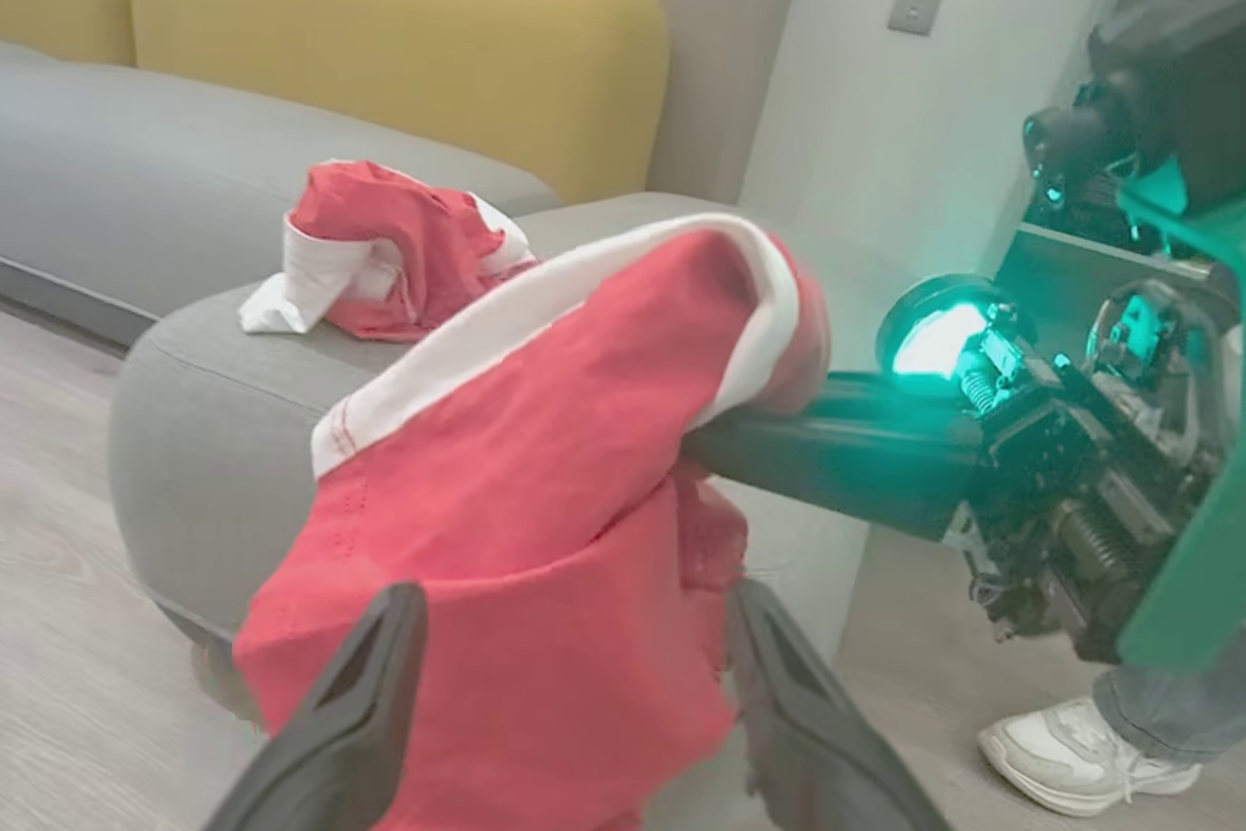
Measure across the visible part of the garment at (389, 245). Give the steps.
Physical size ≈ 11.6 cm
Endpoints: (384, 340), (394, 170)
Size in pixels = √((394 − 384)² + (340 − 170)²) = 170 px
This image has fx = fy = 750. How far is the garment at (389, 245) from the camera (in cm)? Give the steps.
Distance = focal length × physical size ÷ size in pixels = 750 × 11.6 ÷ 170 = 51.2 cm
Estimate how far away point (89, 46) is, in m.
1.674
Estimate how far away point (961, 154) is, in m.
1.527
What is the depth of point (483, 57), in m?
1.384
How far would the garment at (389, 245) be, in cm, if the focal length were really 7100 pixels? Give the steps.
Distance = focal length × physical size ÷ size in pixels = 7100 × 11.6 ÷ 170 = 484.5 cm
